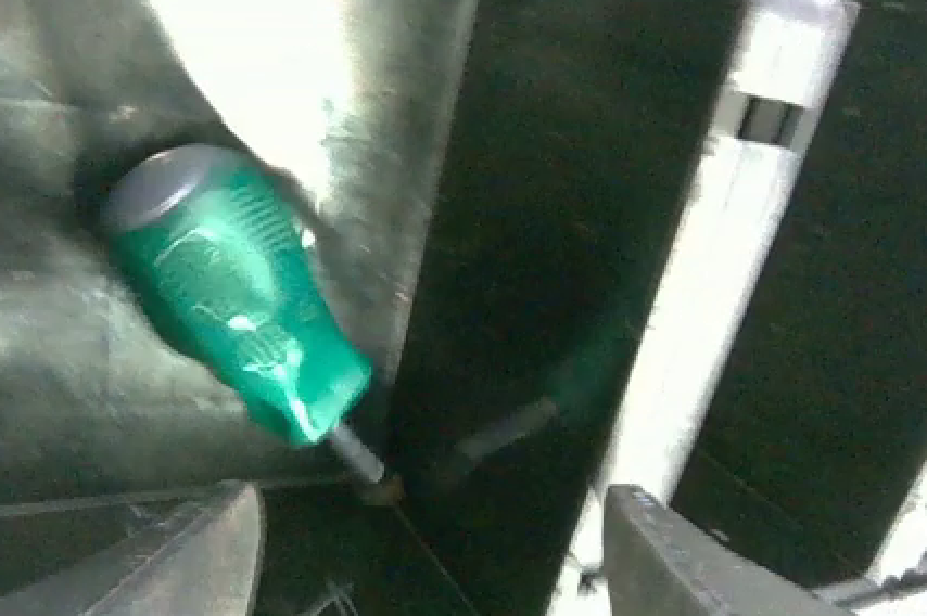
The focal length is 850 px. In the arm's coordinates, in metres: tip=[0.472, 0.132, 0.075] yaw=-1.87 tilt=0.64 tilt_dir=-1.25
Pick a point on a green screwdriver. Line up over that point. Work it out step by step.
Green screwdriver: at (229, 317)
Where the gripper would land: (292, 353)
Offset right in the picture ≈ -0.020 m
Offset up in the picture ≈ 0.023 m
Picture right, in the arm's axes = (cos(yaw), sin(yaw)) = (cos(-1.87), sin(-1.87)) = (-0.295, -0.956)
Picture up, in the arm's axes = (-sin(yaw), cos(yaw)) = (0.956, -0.295)
Move = offset right * picture right + offset up * picture up = -0.020 * (-0.295, -0.956) + 0.023 * (0.956, -0.295) = (0.028, 0.012) m
Target = tip + move = (0.472, 0.132) + (0.028, 0.012) = (0.500, 0.144) m
Distance to move = sqrt(0.028^2 + 0.012^2) = 0.030 m
Lined up before moving (within 0.02 m)? 0.030 >= 0.02, so no
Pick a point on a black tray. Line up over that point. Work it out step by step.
Black tray: at (743, 113)
Where the gripper would land: (292, 353)
Offset right in the picture ≈ 0.048 m
Offset up in the picture ≈ 0.063 m
Picture right, in the arm's axes = (cos(yaw), sin(yaw)) = (cos(-1.87), sin(-1.87)) = (-0.295, -0.956)
Picture up, in the arm's axes = (-sin(yaw), cos(yaw)) = (0.956, -0.295)
Move = offset right * picture right + offset up * picture up = 0.048 * (-0.295, -0.956) + 0.063 * (0.956, -0.295) = (0.046, -0.064) m
Target = tip + move = (0.472, 0.132) + (0.046, -0.064) = (0.518, 0.068) m
Distance to move = sqrt(0.046^2 + (-0.064)^2) = 0.079 m
Lined up before moving (within 0.02 m)? 0.079 >= 0.02, so no
